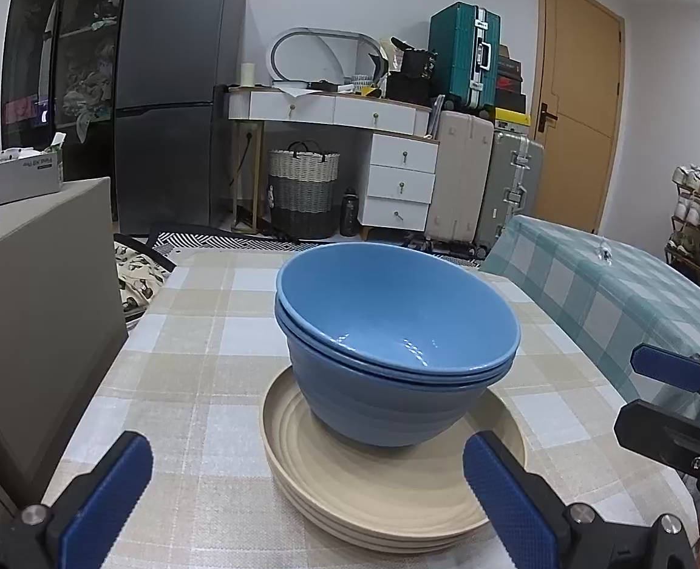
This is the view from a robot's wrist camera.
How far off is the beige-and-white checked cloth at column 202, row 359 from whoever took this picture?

~0.34 metres

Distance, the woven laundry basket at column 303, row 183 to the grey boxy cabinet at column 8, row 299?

~1.55 metres

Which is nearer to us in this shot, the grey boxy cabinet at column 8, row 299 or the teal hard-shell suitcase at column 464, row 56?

The grey boxy cabinet

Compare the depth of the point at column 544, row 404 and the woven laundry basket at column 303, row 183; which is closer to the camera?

The point at column 544, row 404

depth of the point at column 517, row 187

~1.85 metres

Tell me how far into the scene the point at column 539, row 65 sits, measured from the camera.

~2.01 metres

